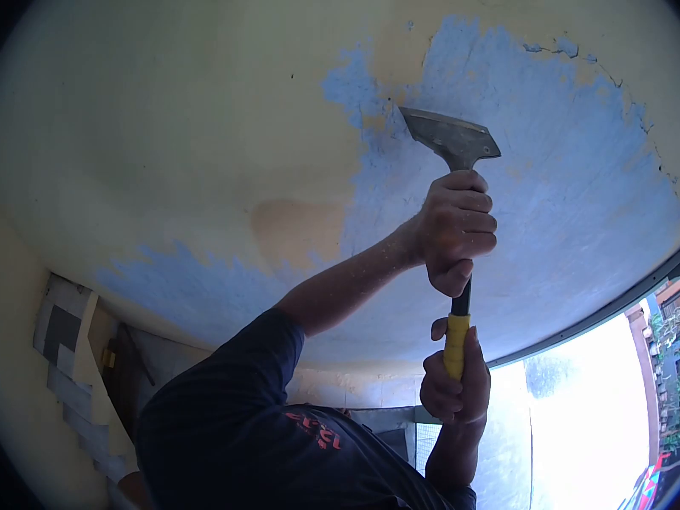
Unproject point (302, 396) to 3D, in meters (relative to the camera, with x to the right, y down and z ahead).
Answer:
(-0.338, 1.230, 2.019)

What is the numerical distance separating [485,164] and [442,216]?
0.13 metres

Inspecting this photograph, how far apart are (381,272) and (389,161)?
0.422 ft

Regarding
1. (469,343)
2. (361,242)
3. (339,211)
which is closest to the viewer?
(469,343)

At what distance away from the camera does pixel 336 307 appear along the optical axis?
0.34m

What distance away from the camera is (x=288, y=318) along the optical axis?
1.135 ft

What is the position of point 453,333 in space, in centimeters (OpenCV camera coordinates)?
(10.9, 7.6, 22.7)

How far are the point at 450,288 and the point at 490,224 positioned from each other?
0.07 meters

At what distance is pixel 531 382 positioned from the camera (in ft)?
8.15

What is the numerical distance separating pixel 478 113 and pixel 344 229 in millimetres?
256

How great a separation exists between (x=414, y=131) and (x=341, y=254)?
0.27 metres

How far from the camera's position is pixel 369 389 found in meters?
2.09

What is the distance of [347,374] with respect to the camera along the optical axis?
2169 mm

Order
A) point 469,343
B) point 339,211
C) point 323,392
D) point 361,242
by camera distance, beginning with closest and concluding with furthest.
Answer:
point 469,343
point 339,211
point 361,242
point 323,392

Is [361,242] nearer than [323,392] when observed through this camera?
Yes

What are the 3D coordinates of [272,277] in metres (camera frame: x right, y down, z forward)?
(-0.148, 0.051, 0.563)

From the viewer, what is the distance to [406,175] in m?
0.30

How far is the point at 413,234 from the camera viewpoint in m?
0.27

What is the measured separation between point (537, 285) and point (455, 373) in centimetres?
51.2

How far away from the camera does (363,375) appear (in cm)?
214.5

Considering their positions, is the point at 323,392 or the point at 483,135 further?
the point at 323,392

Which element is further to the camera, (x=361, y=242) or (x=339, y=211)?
(x=361, y=242)

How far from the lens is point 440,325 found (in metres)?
0.24
